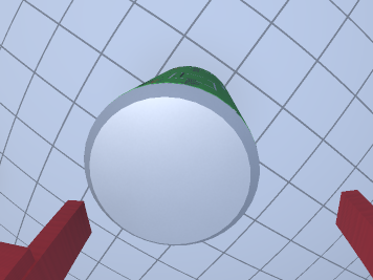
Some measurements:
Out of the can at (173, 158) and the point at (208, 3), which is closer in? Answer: can at (173, 158)
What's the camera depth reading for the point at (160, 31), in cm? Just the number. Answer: 19.5
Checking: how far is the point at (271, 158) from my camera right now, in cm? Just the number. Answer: 22.1
